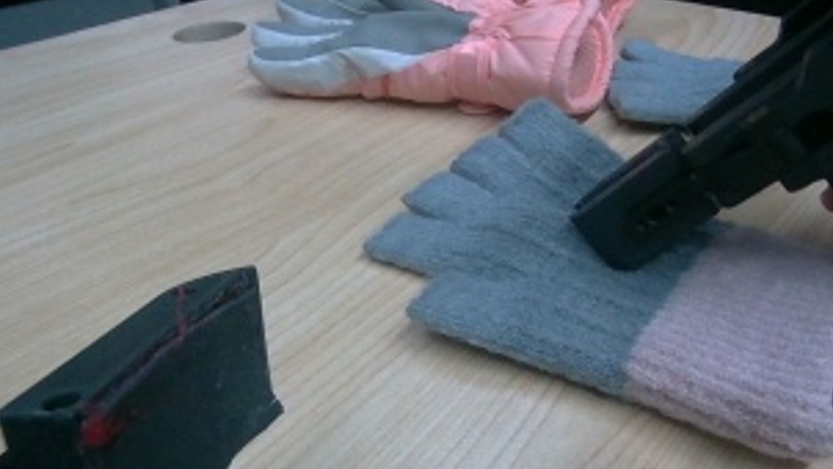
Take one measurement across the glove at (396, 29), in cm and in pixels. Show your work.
Real span ≈ 19.2 cm
Endpoints: (279, 22), (609, 43)
Apparent span = √((609 − 279)² + (43 − 22)²) = 331 px
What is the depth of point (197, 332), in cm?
7.6
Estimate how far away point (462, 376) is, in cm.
16.9
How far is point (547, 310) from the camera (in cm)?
17.2
